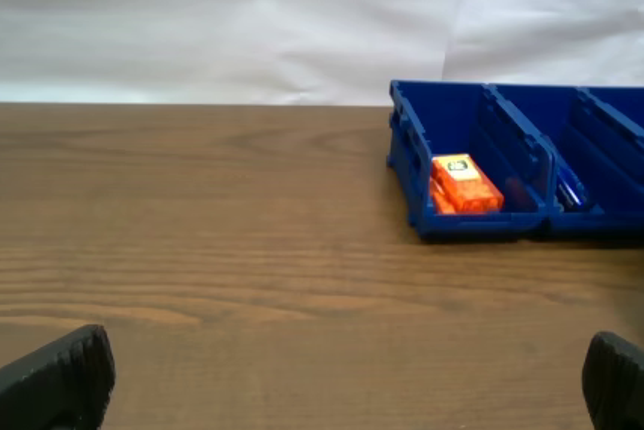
Along the camera's viewing axis, the orange box at <474, 195> is 385 mm out.
The depth of the blue tray is 423 mm.
The span of the orange box at <474, 195> along its longest direction is 60 mm.
